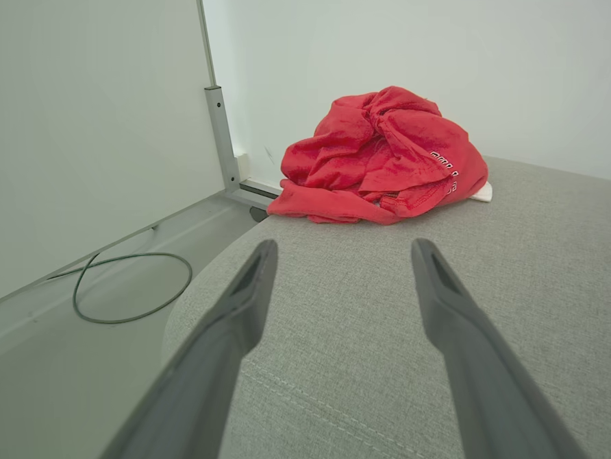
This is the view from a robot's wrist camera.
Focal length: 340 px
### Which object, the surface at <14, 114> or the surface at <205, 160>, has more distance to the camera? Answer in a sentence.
The surface at <205, 160> is deeper.

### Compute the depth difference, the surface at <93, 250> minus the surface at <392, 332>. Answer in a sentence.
The surface at <93, 250> sits 55 cm further back.

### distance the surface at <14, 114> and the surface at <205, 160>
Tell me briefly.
Estimated: 42 cm.

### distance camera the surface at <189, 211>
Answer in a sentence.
It's 102 cm away.

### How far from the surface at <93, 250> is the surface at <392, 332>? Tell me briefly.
About 78 cm apart.

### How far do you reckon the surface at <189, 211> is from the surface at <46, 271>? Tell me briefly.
Approximately 38 cm.

